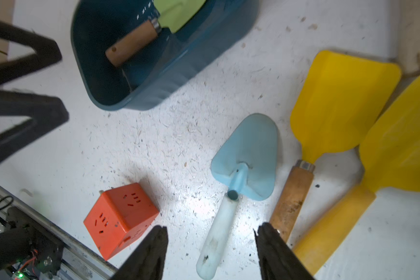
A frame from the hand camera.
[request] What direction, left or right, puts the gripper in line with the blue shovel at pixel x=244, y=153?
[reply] right
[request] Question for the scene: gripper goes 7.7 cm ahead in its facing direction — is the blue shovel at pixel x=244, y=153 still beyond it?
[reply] Yes.
